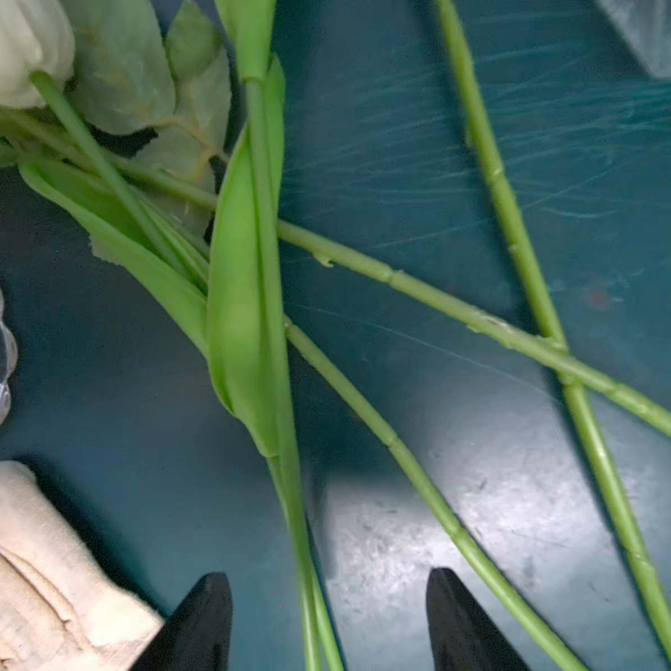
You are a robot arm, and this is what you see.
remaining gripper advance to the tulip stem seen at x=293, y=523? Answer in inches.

1.1 in

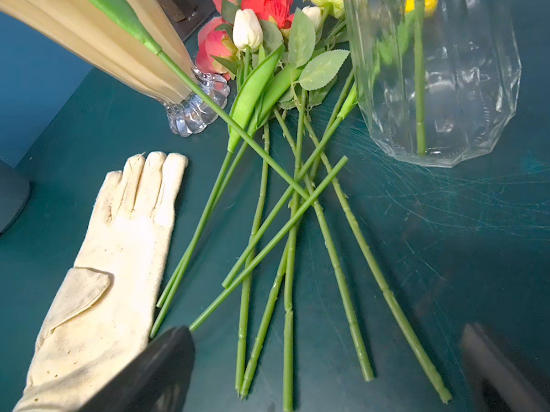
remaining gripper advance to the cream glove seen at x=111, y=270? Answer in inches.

7.2 in

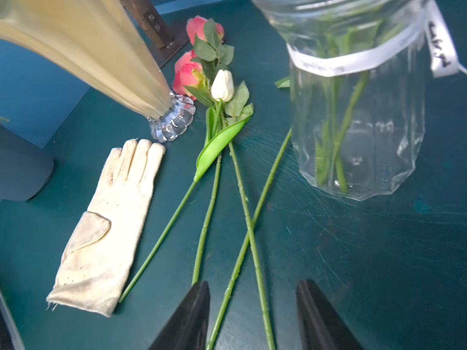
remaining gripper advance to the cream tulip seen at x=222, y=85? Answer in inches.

11.3 in

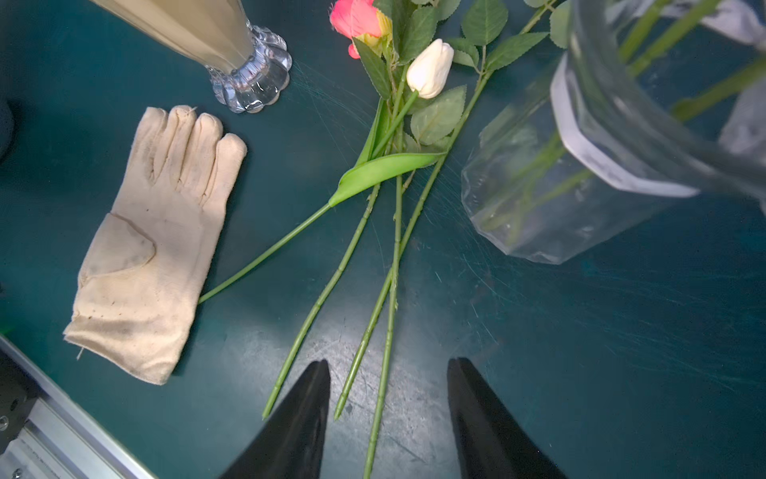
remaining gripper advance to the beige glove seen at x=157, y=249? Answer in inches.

6.9 in

